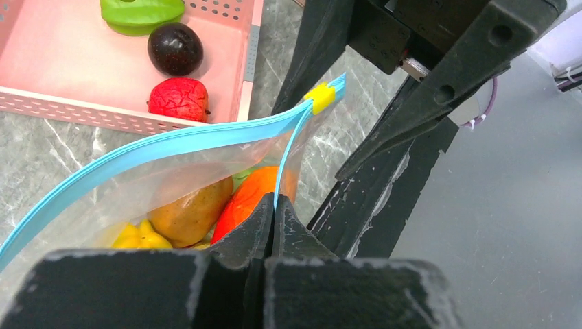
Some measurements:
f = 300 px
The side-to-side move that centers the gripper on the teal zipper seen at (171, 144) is 0.046 metres left.
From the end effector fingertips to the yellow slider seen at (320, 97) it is 0.055 metres.
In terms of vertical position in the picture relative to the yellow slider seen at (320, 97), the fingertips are further down.
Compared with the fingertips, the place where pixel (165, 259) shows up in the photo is lower.
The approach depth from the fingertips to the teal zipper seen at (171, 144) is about 0.008 metres.
